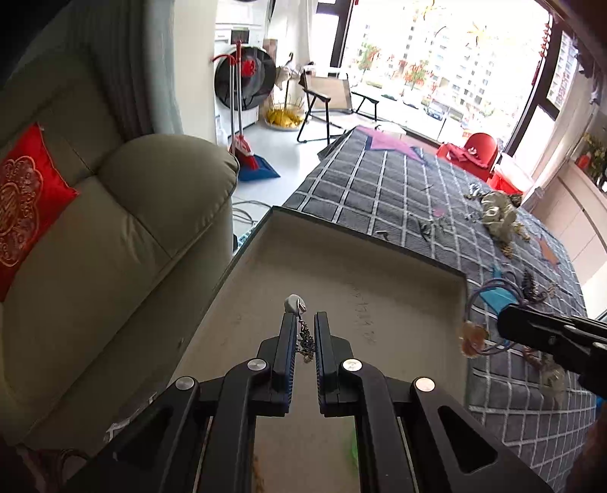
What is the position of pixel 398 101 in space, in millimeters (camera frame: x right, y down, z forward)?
(825, -1414, 1633)

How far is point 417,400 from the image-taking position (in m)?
0.06

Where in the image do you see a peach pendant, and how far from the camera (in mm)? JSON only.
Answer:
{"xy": [472, 338], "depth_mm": 121}

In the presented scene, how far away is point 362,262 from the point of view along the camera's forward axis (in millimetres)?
222

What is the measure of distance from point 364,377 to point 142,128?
35.67 inches

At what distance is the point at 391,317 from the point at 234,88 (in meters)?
1.15

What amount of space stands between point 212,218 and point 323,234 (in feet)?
0.94

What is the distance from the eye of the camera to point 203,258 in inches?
19.07

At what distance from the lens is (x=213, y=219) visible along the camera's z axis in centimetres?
43.1

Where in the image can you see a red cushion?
[23,201]

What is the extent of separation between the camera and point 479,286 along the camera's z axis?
0.24 metres

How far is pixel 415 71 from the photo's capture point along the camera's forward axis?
134.3 centimetres

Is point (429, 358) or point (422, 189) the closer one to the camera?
point (429, 358)

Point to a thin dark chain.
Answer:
(305, 341)

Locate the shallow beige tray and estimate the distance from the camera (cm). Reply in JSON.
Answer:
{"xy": [342, 273], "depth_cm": 21.8}

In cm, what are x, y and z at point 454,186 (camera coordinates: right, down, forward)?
(30.5, -15.1, 39.5)

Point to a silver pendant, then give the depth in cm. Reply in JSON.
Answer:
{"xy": [295, 303], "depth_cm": 13.6}

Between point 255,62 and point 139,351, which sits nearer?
point 139,351

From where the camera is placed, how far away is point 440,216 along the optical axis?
0.31 m

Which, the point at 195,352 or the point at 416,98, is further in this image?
the point at 416,98

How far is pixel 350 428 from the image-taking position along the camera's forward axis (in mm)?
136

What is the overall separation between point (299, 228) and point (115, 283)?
12.76 inches
